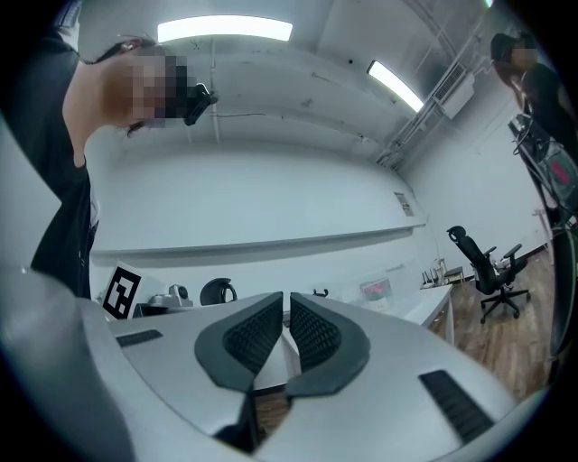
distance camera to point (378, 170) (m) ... 2.54
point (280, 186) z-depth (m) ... 1.64
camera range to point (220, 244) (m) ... 1.18
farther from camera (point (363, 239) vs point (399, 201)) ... point (399, 201)
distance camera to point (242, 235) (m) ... 1.27
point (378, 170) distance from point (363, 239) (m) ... 1.84
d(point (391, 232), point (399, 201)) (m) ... 0.79
